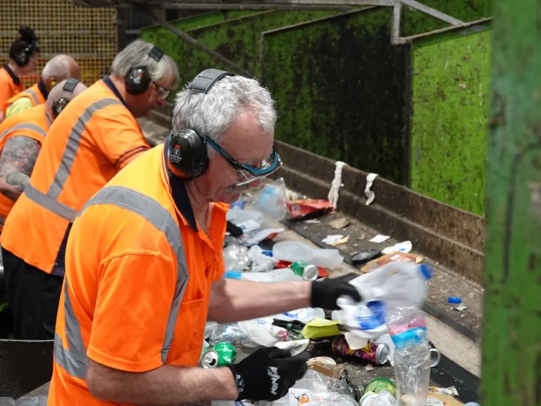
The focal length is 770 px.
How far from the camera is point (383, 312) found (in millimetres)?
3107

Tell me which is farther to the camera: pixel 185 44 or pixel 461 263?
pixel 185 44

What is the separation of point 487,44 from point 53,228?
9.32 feet

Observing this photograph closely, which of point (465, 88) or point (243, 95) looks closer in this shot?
point (243, 95)

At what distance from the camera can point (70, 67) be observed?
605 centimetres

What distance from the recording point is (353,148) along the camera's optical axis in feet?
22.3

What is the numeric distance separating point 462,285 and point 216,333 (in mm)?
1497

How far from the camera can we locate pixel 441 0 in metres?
7.15

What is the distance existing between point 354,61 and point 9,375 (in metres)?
4.17

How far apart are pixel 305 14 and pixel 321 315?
5.60 m

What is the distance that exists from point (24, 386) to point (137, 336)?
188 cm

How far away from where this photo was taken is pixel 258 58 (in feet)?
28.6

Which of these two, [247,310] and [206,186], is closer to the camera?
[206,186]

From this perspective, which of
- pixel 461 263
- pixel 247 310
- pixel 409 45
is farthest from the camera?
pixel 409 45

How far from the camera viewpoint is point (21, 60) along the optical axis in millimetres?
8205

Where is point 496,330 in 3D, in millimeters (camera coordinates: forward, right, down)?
(1050, 307, 172)

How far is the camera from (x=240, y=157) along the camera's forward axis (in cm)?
201

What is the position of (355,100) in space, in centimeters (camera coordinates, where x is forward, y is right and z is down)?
(664, 73, -88)

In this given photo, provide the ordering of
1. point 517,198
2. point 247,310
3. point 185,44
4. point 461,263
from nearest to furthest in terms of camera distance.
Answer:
point 517,198 → point 247,310 → point 461,263 → point 185,44

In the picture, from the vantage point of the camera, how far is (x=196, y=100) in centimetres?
204

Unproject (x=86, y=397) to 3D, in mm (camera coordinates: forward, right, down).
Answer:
(2028, -483, 510)

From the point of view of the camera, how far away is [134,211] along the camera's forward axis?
6.14 feet

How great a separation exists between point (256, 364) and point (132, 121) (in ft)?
6.02
